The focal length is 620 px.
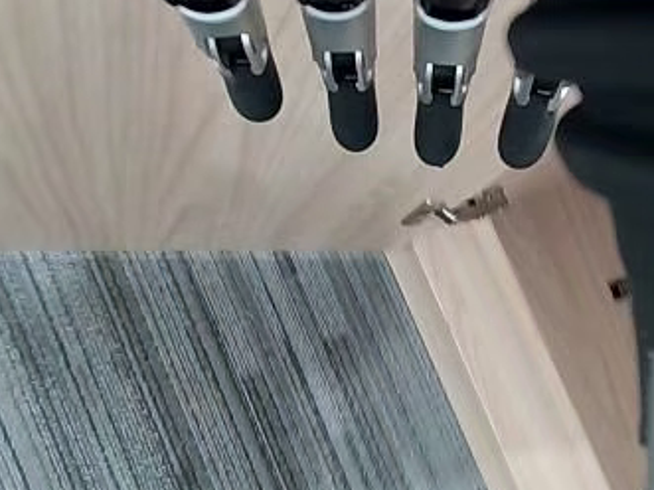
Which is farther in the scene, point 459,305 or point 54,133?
point 459,305

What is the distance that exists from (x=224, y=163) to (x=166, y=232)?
149mm

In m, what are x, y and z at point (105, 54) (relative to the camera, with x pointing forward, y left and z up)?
(0.309, 0.099, 0.085)

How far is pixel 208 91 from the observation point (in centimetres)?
34.7

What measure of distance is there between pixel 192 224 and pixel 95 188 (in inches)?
3.89

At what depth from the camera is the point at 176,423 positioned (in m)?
0.592

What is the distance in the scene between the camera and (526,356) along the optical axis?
2.130ft

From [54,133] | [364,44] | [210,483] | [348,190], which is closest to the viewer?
[364,44]

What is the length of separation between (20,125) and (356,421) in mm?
425

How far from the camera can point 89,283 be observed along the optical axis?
0.608m

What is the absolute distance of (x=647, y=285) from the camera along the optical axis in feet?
0.218

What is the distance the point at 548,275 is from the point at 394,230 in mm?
204

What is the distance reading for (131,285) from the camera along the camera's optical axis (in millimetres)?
620

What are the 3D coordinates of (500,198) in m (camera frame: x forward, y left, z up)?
(0.577, -0.163, 0.044)

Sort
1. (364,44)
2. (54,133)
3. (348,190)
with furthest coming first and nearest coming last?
(348,190)
(54,133)
(364,44)

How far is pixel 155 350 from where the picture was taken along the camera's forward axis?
0.607 meters

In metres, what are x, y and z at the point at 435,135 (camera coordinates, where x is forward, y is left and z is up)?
(0.185, -0.032, 0.032)

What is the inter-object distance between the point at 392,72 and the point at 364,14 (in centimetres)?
20.0

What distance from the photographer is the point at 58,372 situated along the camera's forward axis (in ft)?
1.887

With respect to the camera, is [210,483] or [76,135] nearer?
[76,135]

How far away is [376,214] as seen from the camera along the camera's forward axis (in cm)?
56.2

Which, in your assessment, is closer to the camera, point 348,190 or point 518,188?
point 348,190

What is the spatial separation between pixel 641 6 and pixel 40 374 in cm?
60.1
